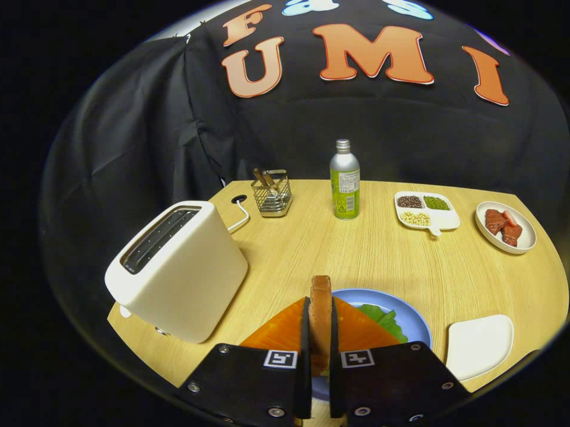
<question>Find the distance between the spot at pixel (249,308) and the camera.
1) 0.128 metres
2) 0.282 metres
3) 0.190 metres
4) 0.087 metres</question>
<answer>2) 0.282 metres</answer>
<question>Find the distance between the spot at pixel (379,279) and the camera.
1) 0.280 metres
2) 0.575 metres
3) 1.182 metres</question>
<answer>1) 0.280 metres</answer>
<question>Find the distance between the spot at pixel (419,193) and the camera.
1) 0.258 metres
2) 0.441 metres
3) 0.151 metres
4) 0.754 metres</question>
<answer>2) 0.441 metres</answer>
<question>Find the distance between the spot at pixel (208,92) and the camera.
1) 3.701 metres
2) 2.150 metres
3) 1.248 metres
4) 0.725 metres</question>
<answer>4) 0.725 metres</answer>
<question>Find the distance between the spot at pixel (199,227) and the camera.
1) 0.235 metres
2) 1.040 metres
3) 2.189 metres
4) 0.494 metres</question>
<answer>1) 0.235 metres</answer>
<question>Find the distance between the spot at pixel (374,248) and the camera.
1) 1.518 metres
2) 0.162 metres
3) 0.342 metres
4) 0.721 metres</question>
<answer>3) 0.342 metres</answer>
